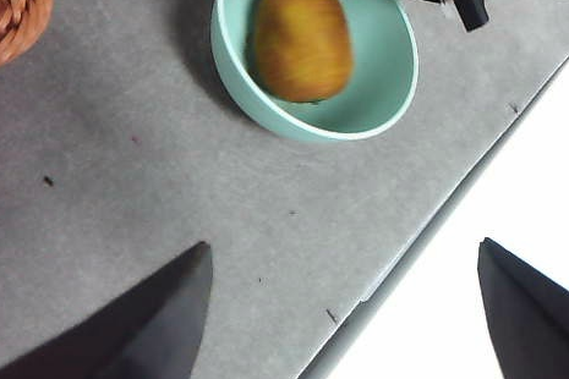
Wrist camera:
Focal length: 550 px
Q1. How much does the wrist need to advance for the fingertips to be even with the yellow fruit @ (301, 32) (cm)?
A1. ~19.0 centimetres

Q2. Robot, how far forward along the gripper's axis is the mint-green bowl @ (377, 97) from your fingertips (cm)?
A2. ~19.8 centimetres

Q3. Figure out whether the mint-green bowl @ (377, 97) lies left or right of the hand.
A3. Right

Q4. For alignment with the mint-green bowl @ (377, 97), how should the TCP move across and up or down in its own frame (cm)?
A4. 1.6 centimetres to the right and 2.7 centimetres down

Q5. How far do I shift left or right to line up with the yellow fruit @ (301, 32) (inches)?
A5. 1.0 inches to the left

